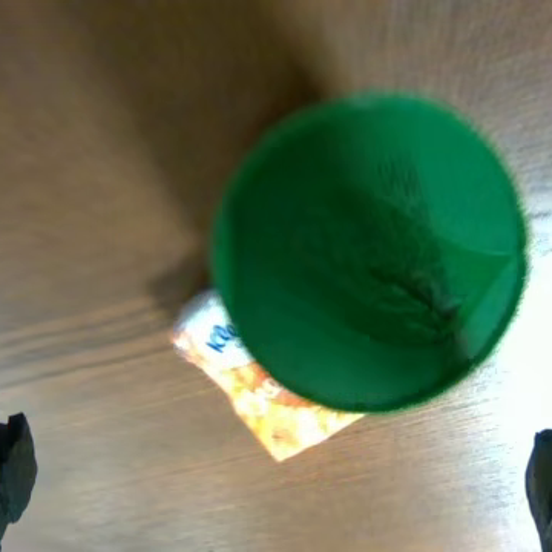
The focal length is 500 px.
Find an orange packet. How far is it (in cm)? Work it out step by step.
Position in the image: (272, 407)
Edge pixels: (178, 322), (323, 441)
Size in the image = √((323 - 178)² + (441 - 322)²) = 188 px
True size ≈ 7.6 cm
Depth = focal length × true size / size in the image = 500 × 7.6 / 188 = 20.2 cm
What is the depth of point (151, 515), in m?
0.265
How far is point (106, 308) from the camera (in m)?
0.208
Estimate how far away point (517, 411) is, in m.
0.224
